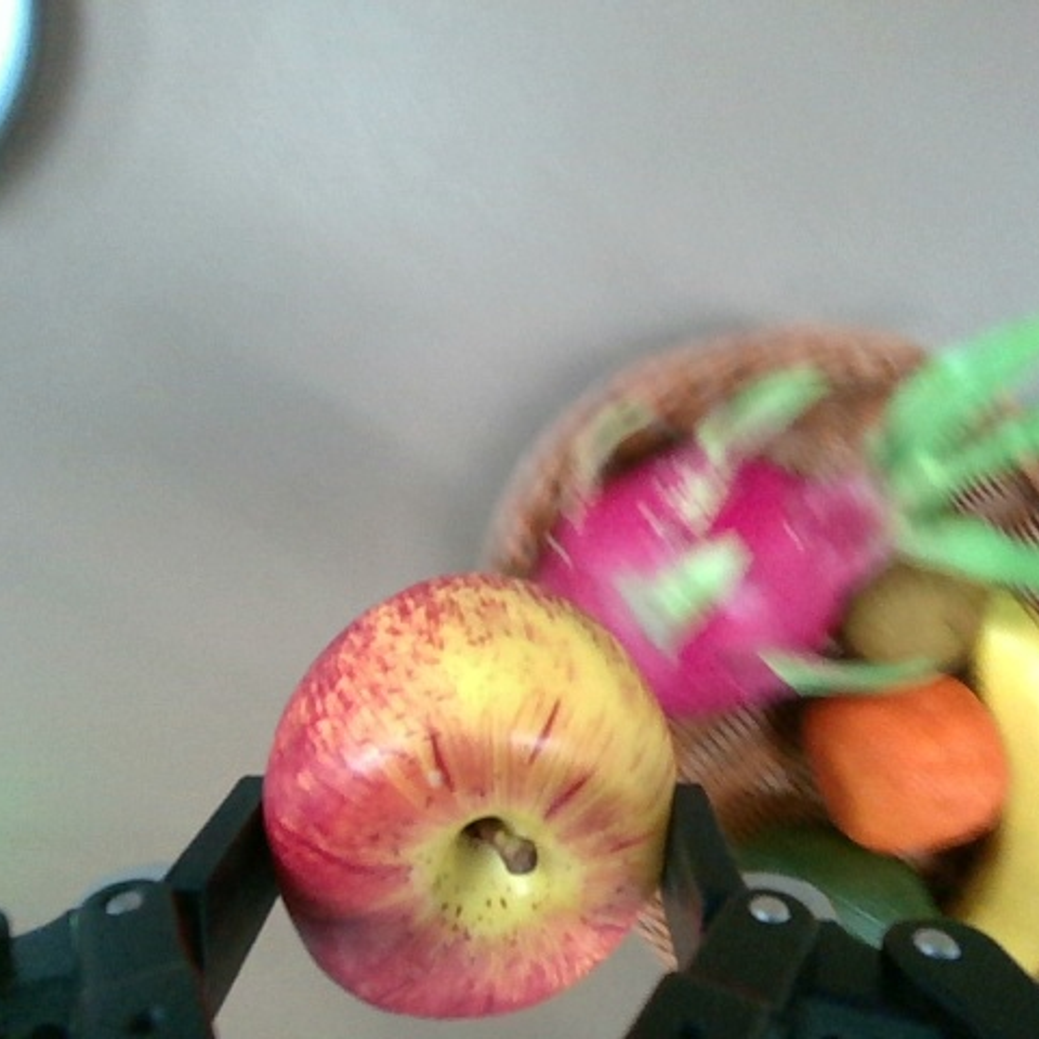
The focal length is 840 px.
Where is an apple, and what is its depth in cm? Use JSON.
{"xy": [470, 778], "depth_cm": 11.7}
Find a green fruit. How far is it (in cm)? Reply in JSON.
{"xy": [871, 888], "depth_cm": 32.7}
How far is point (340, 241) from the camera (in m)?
0.393
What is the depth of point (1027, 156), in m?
0.336
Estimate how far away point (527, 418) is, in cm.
39.0
